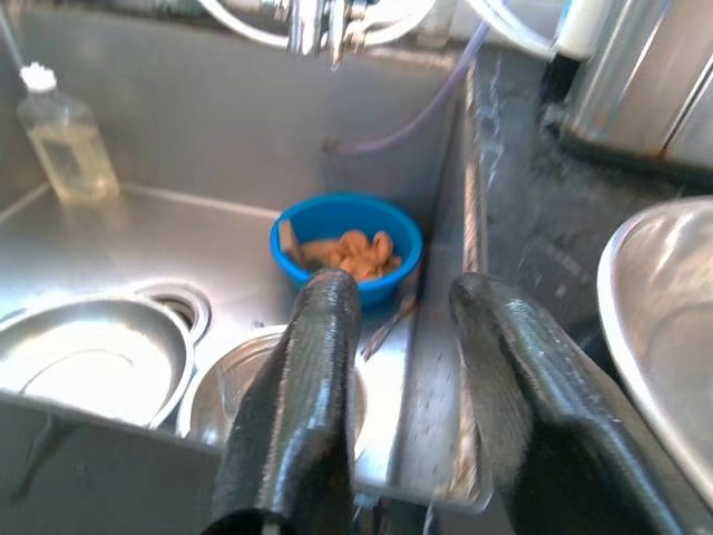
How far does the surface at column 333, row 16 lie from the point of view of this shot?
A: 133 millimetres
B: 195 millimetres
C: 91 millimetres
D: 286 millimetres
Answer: D
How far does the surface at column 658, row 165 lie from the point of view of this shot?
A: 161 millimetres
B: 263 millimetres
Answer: B
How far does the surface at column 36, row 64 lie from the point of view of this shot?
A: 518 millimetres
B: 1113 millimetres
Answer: A
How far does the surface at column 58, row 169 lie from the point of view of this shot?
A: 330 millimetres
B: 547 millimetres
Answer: B
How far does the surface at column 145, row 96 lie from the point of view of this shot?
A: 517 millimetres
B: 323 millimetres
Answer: A
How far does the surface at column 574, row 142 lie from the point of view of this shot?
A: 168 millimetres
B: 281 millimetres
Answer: B
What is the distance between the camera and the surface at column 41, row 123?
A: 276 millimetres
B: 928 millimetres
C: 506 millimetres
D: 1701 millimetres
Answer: C
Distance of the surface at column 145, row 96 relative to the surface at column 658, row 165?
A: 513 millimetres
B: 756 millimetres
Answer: A
